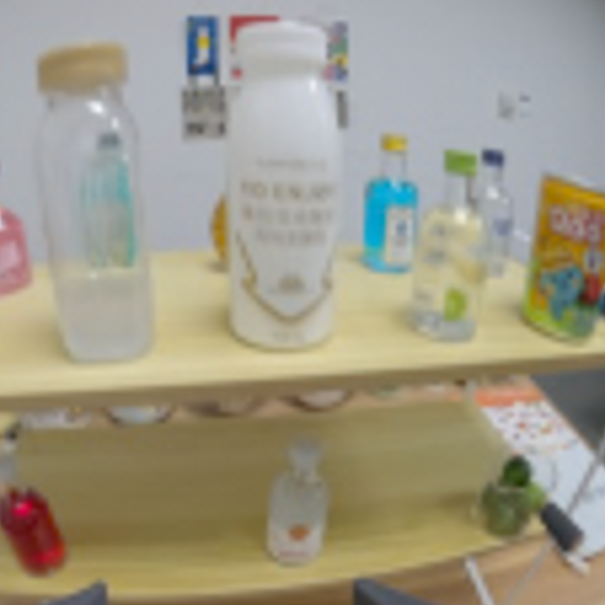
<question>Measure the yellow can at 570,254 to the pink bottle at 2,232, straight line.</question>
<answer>Going straight from the yellow can at 570,254 to the pink bottle at 2,232 covers 0.355 m.</answer>
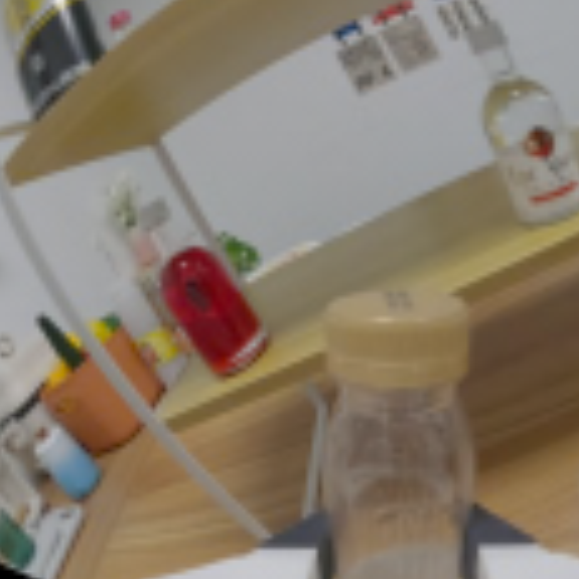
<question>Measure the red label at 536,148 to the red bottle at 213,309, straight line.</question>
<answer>Going straight from the red label at 536,148 to the red bottle at 213,309 covers 0.172 m.</answer>
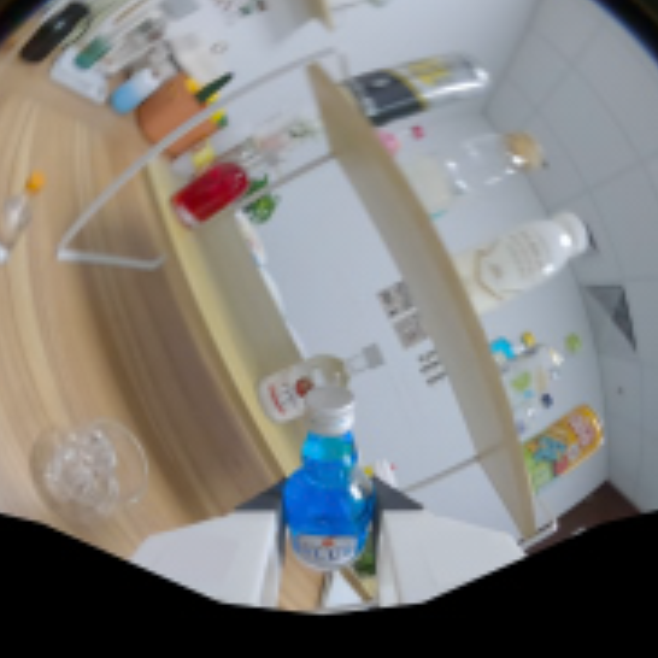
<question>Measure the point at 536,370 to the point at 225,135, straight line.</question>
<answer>Going straight from the point at 536,370 to the point at 225,135 covers 0.779 m.</answer>
